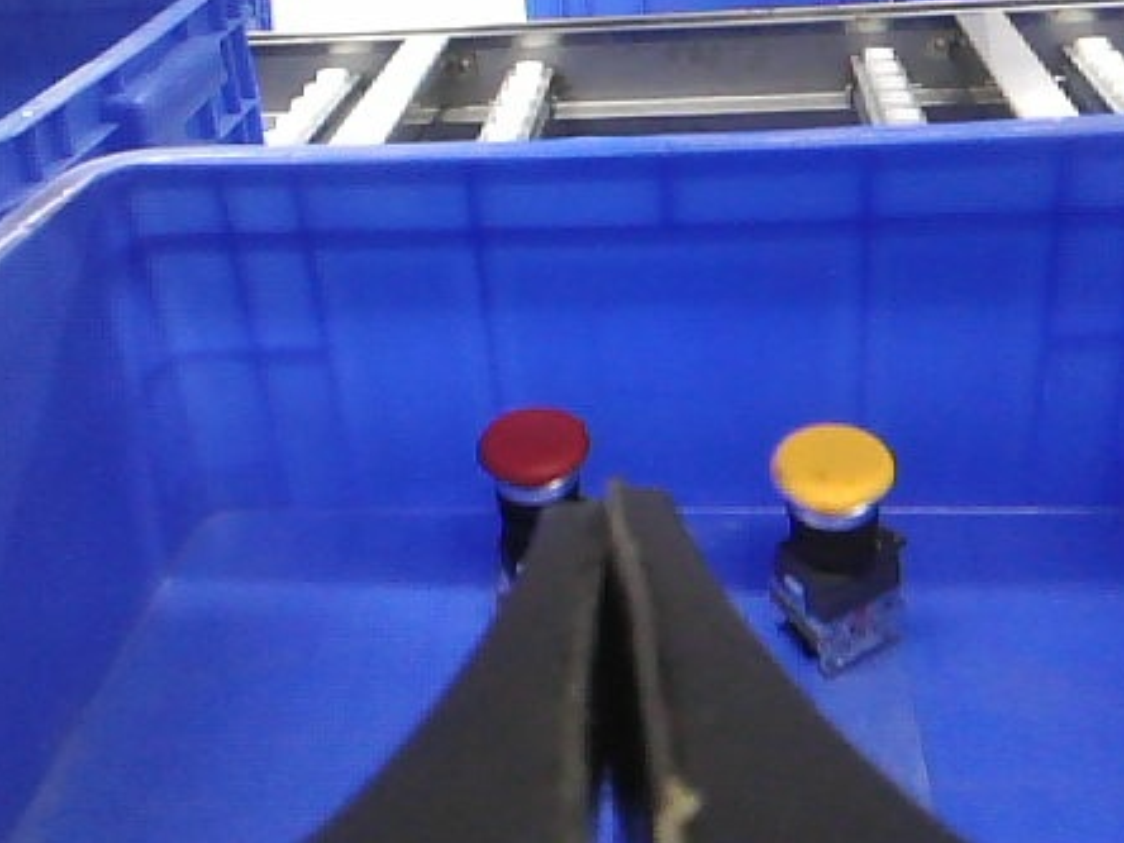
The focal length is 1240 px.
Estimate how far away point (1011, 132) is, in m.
0.408
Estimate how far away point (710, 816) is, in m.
0.067
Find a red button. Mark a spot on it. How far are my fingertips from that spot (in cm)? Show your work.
Where the fingertips would meet: pixel (609, 588), depth ~ 11.7 cm
Red button: pixel (532, 449), depth ~ 41.0 cm
Ahead = object depth - fingertip depth = 41.0 - 11.7 = 29.3 cm
Right of the fingertips ~ -2.4 cm
Down from the fingertips ~ 3.4 cm
Straight-line distance = sqrt(ahead**2 + right**2 + down**2) = sqrt(29.3**2 + (-2.4)**2 + 3.4**2) = 29.6 cm
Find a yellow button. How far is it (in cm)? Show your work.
Position in the image: (831, 467)
Opposite edges: (773, 469), (894, 469)
Size in the image = 894 - 773 = 121 px
Physical size ~ 3.7 cm
Depth = focal length * physical size / size in the image = 1240 * 3.7 / 121 = 37.9 cm
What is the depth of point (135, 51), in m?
0.581
